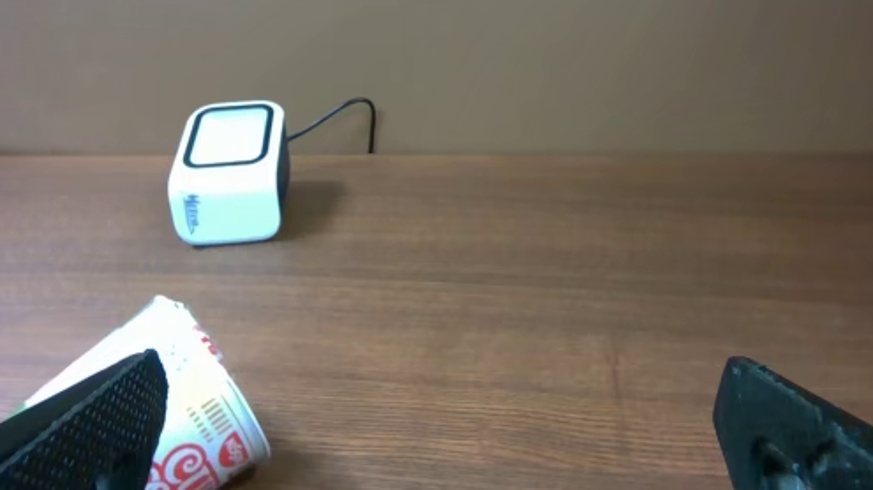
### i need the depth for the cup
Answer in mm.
Approximately 241 mm

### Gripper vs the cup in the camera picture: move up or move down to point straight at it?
Down

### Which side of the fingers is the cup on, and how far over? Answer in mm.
97 mm to the left

